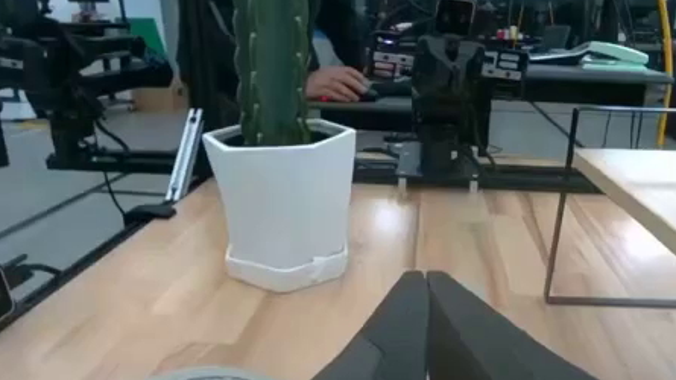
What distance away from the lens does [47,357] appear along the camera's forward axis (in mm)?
391

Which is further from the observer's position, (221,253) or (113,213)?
(113,213)

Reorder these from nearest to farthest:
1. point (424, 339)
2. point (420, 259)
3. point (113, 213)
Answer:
1. point (424, 339)
2. point (420, 259)
3. point (113, 213)

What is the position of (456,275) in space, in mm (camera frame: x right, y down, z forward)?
(121, 87, 491)

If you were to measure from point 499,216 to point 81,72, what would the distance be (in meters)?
0.69

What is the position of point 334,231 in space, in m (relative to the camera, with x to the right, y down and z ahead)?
(-0.002, 0.041, 0.483)

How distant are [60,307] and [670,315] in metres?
0.55

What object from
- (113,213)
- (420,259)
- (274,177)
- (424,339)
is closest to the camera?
(424,339)

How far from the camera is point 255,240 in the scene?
461 millimetres

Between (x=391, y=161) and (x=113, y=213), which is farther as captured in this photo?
(x=391, y=161)

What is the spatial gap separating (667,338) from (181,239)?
1.667ft

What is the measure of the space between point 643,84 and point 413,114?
0.55 meters

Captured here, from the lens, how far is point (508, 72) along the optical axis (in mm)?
569

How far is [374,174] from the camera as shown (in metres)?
0.78

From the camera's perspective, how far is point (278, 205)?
1.451 feet

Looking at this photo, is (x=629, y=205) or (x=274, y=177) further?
(x=274, y=177)

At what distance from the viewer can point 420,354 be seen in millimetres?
66

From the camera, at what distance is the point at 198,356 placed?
1.264 feet

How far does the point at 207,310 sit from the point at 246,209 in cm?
9.7

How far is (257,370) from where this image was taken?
367 millimetres

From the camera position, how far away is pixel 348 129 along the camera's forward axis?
485 millimetres

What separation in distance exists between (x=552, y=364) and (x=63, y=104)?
88.1 centimetres

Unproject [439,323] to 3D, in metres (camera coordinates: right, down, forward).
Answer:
(0.018, 0.023, 0.083)
